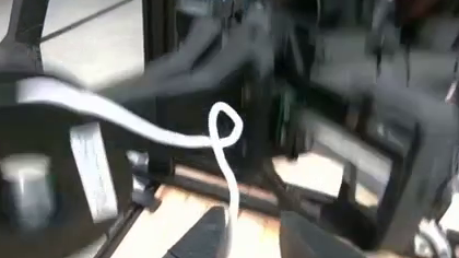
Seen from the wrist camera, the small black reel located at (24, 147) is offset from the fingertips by 2.7 inches to the left.
